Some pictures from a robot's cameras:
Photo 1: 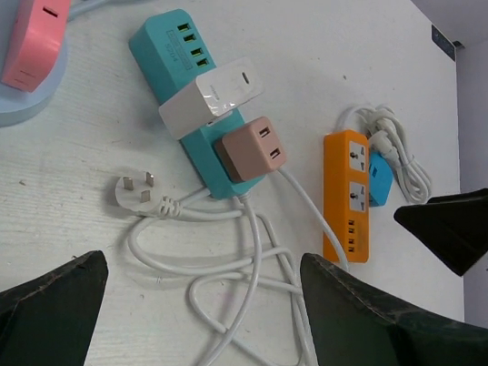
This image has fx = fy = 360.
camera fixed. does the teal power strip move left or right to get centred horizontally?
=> right
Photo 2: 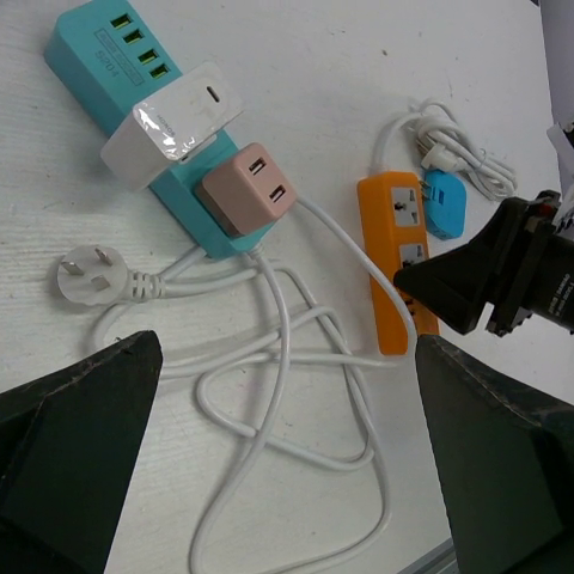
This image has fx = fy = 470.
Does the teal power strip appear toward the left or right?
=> left
